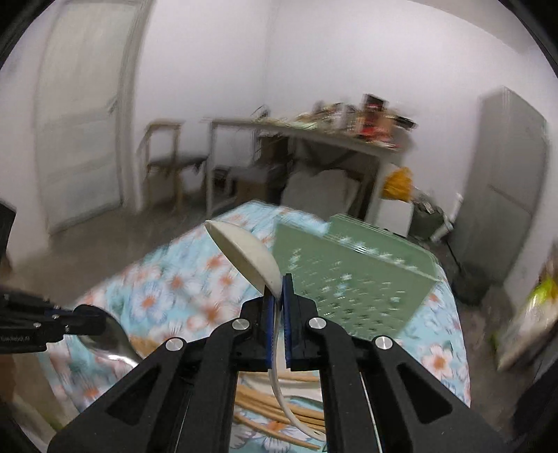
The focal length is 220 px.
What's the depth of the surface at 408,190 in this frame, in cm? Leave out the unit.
165.3
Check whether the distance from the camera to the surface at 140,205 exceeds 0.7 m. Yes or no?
Yes
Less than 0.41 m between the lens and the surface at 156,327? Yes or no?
Yes
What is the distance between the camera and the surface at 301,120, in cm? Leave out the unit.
175.4
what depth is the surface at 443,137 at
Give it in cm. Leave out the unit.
149.5
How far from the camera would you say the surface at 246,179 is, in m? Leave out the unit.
1.462
